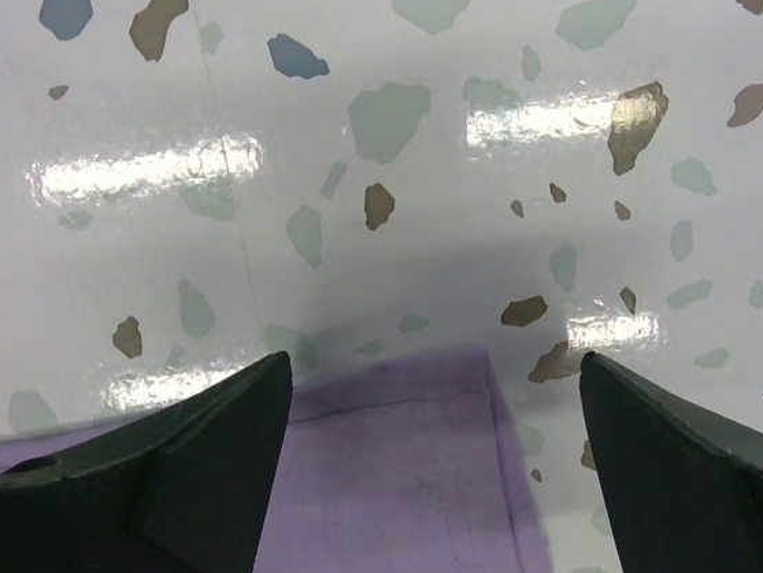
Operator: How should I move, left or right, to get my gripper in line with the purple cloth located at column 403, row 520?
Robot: From what I can see, left.
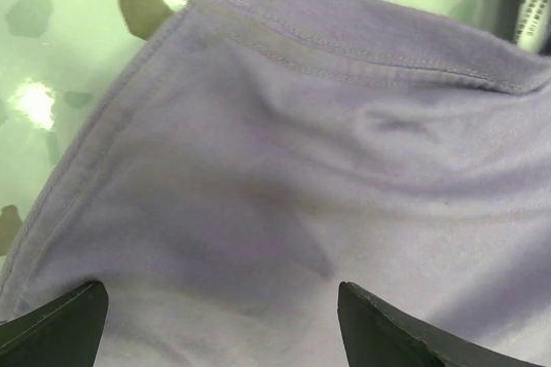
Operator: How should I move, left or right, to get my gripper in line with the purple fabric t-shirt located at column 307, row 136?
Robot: From what I can see, right.
